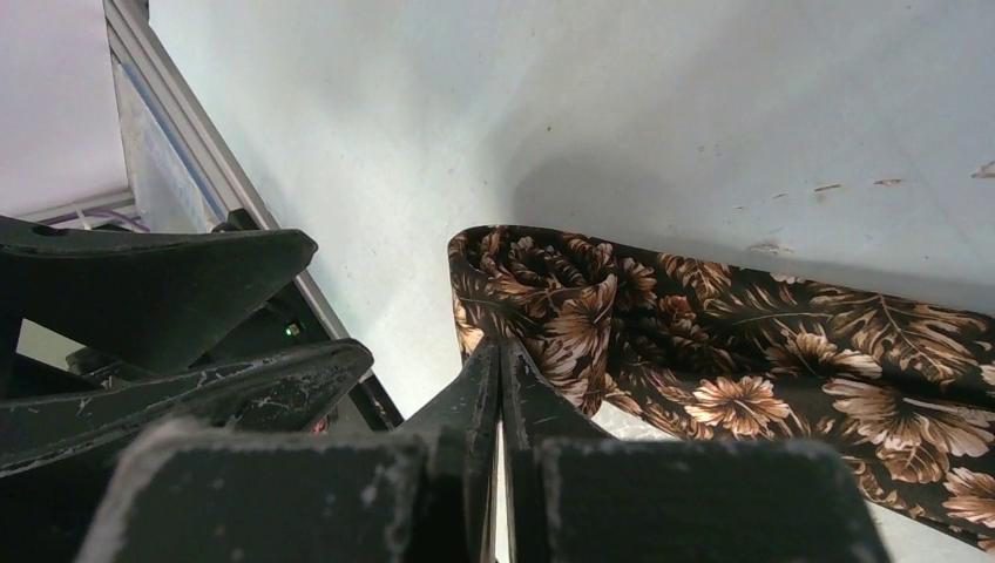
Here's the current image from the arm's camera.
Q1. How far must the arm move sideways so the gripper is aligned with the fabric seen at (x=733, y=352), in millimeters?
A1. Right by 67 mm.

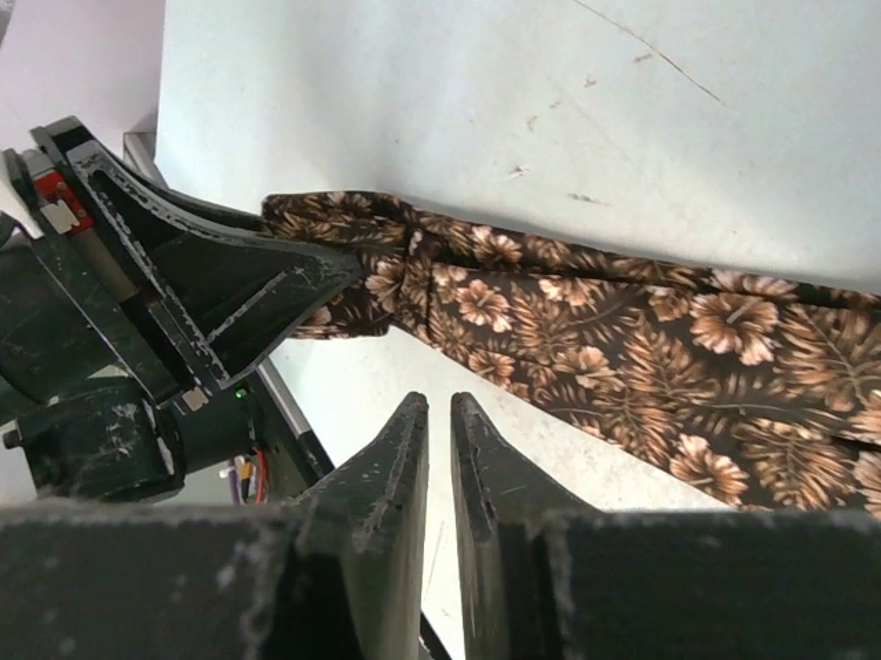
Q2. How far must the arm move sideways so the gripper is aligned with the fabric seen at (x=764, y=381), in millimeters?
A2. Right by 91 mm.

